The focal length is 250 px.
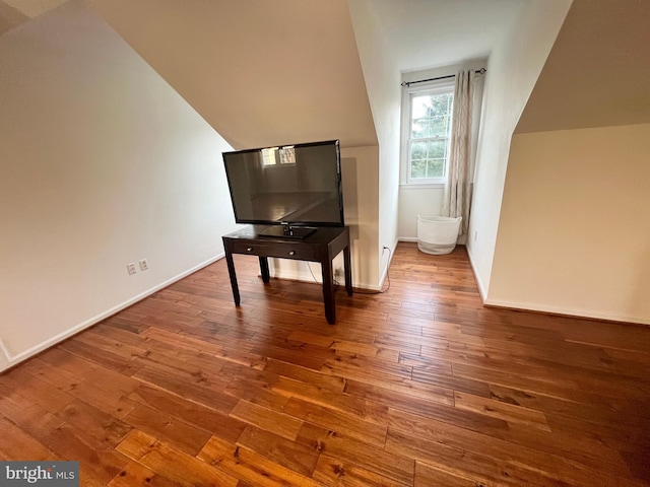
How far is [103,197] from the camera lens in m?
2.18

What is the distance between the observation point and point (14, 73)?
163cm

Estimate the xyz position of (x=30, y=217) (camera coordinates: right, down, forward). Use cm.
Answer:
(-209, -18, 175)

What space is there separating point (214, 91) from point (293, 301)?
1808 mm

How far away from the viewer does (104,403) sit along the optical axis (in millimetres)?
1397

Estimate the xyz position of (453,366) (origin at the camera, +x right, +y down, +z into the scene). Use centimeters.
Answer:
(79, 76, 150)

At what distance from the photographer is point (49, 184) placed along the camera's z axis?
6.01ft

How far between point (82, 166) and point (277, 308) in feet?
6.55

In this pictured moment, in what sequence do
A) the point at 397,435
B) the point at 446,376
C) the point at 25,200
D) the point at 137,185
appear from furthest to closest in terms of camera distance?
the point at 137,185, the point at 25,200, the point at 446,376, the point at 397,435

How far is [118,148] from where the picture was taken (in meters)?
2.27

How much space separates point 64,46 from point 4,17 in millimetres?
623

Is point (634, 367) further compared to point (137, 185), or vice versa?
point (137, 185)

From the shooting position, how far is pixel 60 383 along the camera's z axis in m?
1.56

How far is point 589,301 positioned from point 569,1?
6.34 ft

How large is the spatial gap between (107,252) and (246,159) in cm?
155

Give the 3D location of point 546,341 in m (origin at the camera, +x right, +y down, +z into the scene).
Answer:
(1.51, 0.66, 1.67)

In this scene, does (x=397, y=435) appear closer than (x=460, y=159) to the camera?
Yes

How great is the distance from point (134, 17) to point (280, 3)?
87 centimetres

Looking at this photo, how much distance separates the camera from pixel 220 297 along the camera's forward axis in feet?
8.13

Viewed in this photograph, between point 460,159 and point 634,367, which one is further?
point 460,159

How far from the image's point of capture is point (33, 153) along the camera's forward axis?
174 cm

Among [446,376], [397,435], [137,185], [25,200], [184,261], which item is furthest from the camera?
[184,261]

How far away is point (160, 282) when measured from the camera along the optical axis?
8.92 feet
